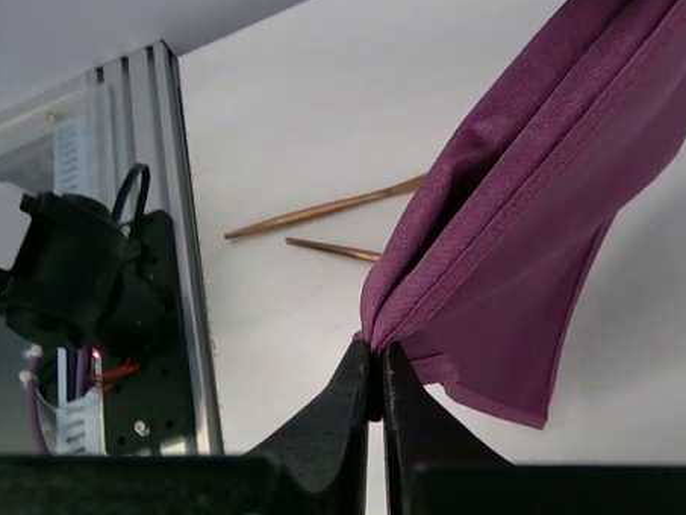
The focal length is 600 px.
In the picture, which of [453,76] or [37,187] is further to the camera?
[37,187]

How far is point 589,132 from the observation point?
0.450ft

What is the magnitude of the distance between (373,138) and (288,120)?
0.09 meters

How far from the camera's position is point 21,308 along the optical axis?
1.146ft

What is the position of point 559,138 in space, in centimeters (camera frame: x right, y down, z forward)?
(5.0, -2.7, 13.4)

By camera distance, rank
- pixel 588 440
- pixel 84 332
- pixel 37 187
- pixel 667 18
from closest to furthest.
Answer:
pixel 667 18
pixel 588 440
pixel 84 332
pixel 37 187

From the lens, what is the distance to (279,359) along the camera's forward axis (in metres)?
0.43

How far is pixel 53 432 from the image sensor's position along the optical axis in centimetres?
47.0

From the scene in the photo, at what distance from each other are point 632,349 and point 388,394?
298 millimetres

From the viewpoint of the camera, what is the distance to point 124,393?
452 millimetres

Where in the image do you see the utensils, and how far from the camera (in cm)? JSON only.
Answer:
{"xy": [339, 203], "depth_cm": 46.5}

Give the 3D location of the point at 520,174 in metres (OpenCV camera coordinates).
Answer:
(0.041, -0.019, 0.134)

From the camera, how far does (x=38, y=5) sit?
1.894 feet

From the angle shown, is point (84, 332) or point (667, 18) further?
point (84, 332)

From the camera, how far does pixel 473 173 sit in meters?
0.14

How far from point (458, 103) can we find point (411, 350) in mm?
365

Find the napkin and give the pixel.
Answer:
(550,211)

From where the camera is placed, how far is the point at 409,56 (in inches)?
20.15

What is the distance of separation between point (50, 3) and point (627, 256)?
0.55 meters
